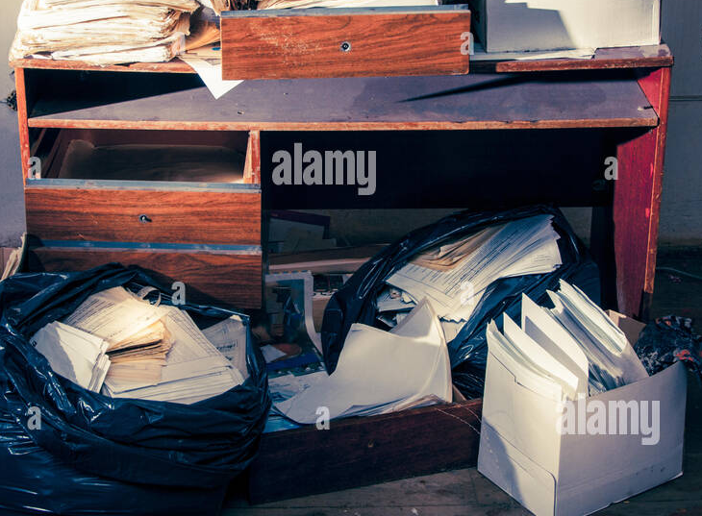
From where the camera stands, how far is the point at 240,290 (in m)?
2.54

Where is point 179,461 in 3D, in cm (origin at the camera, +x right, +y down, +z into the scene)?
(-32, 38, 209)

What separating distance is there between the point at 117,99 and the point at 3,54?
34.1 inches

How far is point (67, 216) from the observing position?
249 centimetres

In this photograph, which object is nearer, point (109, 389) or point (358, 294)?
point (109, 389)

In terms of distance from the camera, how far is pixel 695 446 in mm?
2562

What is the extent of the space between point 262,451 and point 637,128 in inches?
45.2

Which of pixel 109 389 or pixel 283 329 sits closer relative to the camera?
pixel 109 389

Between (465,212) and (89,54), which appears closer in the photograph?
(89,54)

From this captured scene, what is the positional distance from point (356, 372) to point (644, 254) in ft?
2.44

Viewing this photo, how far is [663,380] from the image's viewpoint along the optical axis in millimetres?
2295

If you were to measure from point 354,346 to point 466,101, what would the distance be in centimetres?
59

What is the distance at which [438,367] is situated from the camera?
239 cm

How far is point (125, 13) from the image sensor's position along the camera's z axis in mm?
2285

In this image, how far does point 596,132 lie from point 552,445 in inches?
37.9

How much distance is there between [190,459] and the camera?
6.90 ft

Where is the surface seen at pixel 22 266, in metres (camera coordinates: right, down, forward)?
(-0.73, 0.02, 2.45)

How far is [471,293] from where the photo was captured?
2.58 metres

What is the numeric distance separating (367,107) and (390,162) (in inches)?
18.4

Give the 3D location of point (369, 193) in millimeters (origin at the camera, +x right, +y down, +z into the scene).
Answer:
(49, -168, 2898)

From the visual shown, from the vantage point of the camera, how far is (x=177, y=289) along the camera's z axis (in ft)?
8.21
